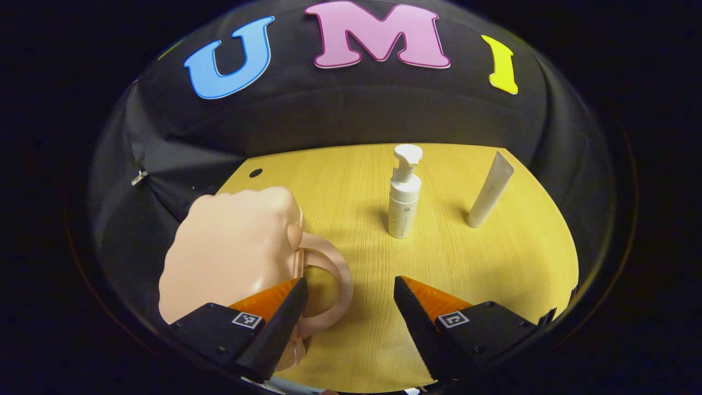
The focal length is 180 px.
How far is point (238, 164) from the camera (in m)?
0.636
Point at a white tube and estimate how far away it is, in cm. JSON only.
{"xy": [500, 171], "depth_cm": 19.5}
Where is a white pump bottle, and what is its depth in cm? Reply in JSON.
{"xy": [406, 182], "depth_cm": 23.1}
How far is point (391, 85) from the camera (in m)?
0.375
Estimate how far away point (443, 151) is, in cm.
50.6
